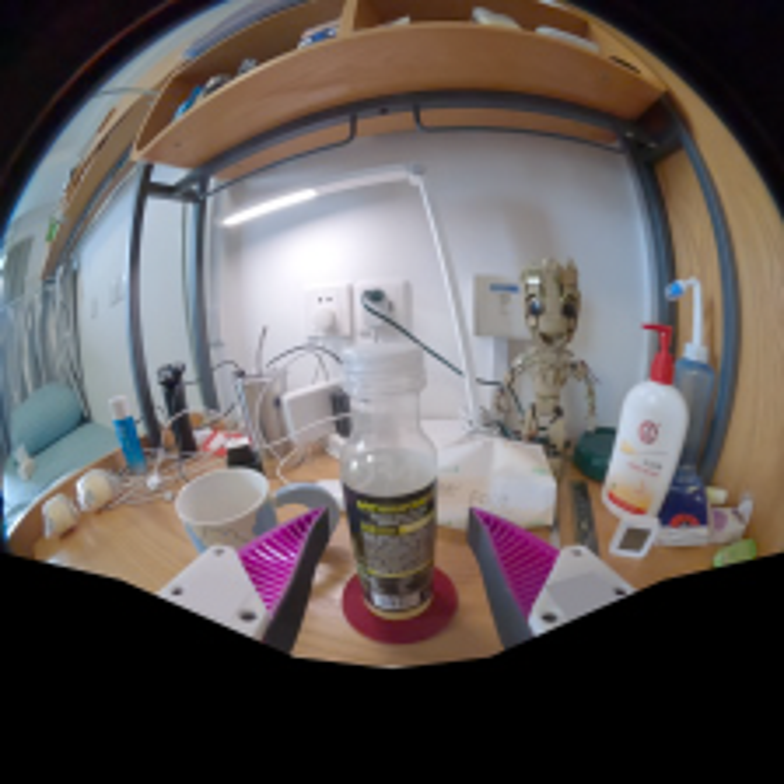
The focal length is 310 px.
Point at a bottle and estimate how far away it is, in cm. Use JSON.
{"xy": [386, 460], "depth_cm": 13.0}
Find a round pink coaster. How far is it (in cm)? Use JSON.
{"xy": [442, 607], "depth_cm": 18.3}
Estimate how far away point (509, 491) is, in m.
0.26
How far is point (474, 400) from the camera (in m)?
0.40
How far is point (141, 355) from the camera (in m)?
0.39
